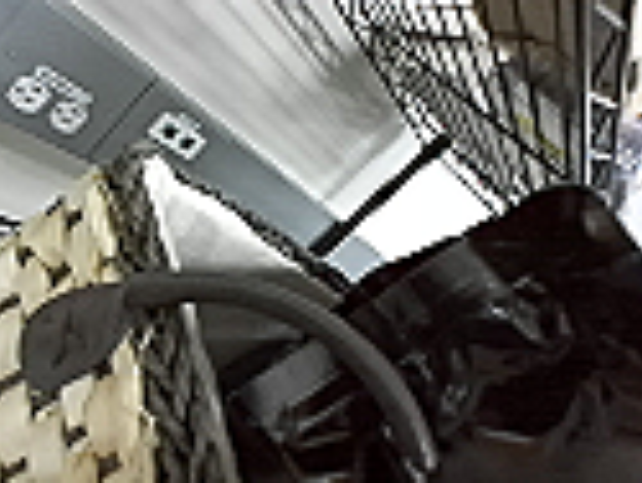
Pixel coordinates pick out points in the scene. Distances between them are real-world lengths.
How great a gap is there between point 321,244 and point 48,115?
48.9cm

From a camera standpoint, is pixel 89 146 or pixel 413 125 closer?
pixel 89 146

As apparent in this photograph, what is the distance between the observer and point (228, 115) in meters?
0.61

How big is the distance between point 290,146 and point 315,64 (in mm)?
131

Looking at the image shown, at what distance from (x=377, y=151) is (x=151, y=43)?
0.44m

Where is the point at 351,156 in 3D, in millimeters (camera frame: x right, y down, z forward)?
(53, -146, 800)

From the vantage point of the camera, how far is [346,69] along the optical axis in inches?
25.93

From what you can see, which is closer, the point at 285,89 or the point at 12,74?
the point at 12,74

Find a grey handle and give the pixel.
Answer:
(274, 310)

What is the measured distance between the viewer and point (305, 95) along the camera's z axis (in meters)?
0.66

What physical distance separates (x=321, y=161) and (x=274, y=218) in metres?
0.12

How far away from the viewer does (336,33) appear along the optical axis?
61.0cm

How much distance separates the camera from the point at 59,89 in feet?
1.43

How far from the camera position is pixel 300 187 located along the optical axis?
0.75m

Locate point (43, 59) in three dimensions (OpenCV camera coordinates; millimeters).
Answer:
(-250, -165, 413)

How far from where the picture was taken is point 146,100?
0.49 metres

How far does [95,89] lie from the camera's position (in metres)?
0.45
